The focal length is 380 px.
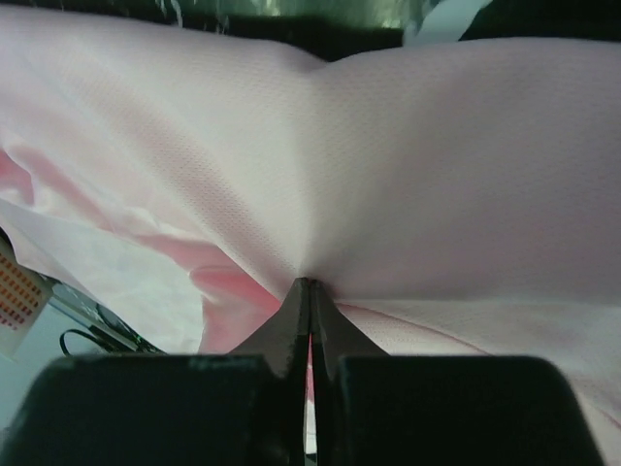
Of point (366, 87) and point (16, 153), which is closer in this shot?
point (366, 87)

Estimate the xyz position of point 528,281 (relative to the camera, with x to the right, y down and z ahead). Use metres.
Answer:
(0.069, 0.014, 0.121)

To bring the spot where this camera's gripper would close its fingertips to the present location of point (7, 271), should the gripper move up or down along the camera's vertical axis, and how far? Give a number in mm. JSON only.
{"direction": "down", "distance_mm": 26}

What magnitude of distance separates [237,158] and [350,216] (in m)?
0.046

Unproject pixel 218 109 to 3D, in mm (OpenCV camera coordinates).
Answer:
(-31, -42, 125)

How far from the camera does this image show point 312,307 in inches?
4.43

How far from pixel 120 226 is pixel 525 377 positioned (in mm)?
232

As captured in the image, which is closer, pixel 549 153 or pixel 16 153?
pixel 549 153

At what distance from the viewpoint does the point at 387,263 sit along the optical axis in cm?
13.9

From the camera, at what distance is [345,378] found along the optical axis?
0.034 meters

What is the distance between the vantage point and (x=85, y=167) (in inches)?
7.76

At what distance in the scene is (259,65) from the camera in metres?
0.110

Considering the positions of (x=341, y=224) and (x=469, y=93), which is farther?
(x=341, y=224)

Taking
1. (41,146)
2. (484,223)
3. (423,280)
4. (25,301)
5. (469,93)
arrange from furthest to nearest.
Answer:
(25,301)
(41,146)
(423,280)
(484,223)
(469,93)

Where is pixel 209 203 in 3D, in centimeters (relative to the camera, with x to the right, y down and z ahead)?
(-4.3, -1.4, 15.6)

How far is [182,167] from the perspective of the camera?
0.493 feet

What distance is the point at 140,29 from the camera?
0.409 feet

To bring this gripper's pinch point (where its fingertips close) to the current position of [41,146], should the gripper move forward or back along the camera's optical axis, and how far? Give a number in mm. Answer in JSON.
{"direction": "forward", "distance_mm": 51}

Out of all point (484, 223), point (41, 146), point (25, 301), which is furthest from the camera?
point (25, 301)

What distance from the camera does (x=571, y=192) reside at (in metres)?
0.100

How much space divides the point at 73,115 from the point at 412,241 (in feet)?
0.516

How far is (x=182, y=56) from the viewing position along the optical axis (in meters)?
0.120

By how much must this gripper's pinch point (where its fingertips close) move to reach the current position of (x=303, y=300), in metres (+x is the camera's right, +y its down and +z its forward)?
(-0.002, 0.000, -0.032)

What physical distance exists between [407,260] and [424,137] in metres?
0.047

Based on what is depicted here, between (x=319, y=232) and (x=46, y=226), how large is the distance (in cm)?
27.2

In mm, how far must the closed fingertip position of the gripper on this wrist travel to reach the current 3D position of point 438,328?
54

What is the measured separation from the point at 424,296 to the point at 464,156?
5.9cm
